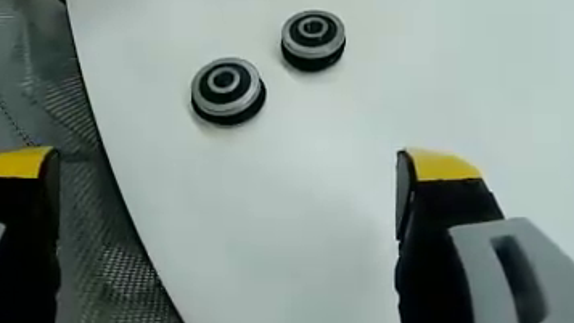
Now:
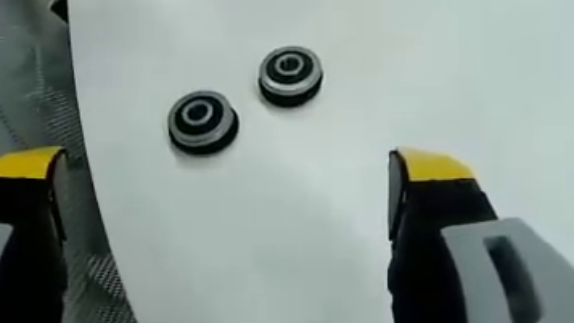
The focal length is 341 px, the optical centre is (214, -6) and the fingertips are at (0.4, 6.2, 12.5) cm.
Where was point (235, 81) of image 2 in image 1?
[256, 44]
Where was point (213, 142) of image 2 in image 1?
[240, 111]
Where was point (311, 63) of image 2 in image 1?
[334, 26]
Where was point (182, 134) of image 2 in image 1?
[208, 103]
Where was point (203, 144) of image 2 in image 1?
[230, 114]
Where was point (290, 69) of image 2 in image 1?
[314, 32]
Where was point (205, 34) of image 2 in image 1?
[216, 4]
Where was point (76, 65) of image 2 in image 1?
[78, 43]
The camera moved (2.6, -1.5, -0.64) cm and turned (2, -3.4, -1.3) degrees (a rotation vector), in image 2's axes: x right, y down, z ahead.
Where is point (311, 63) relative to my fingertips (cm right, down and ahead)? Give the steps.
Match in image 1: (334, 26)
Lens distortion: small
Corrected for the turn = (334, 26) rotated by (-2, 3.4, 1.3) degrees = (357, 42)
Disparity in x = 357 - 311 = 46 px
Pixels from centre = 357 - 214 = 143 px
Depth = (focal length * move right - pixels from centre * move ahead) / disparity = (341 * 2.6 - 143 * (-0.64)) / 46 = (886.6 - (-91.52)) / 46 = 978.12 / 46 = 21.3 cm
Right of the camera ~ 6.3 cm
Down from the camera ~ 4.5 cm
From the fingertips = (right, down, depth) - fingertips = (6.3, 4.5, 21.3) - (0.4, 6.2, 12.5) = (5.9, -1.7, 8.8) cm
Between the fingers? no
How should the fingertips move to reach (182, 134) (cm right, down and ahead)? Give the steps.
Match in image 1: (208, 103)
Lens distortion: small
Corrected for the turn = (208, 103) rotated by (-2, 3.4, 1.3) degrees = (226, 116)
Disparity in x = 226 - 182 = 44 px
Pixels from centre = 226 - 214 = 12 px
Depth = (focal length * move right - pixels from centre * move ahead) / disparity = (341 * 2.6 - 12 * (-0.64)) / 44 = (886.6 - (-7.68)) / 44 = 894.28 / 44 = 20.3 cm
Right of the camera ~ -2.0 cm
Down from the camera ~ 8.9 cm
From the fingertips = (right, down, depth) - fingertips = (-2.0, 8.9, 20.3) - (0.4, 6.2, 12.5) = (-2.4, 2.7, 7.8) cm
Between the fingers? no
